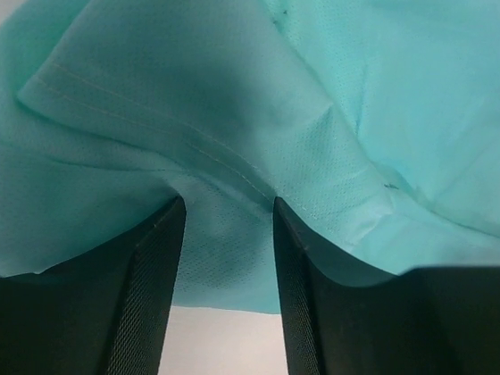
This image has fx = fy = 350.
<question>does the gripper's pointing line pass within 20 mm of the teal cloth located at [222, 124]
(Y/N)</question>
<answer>N</answer>
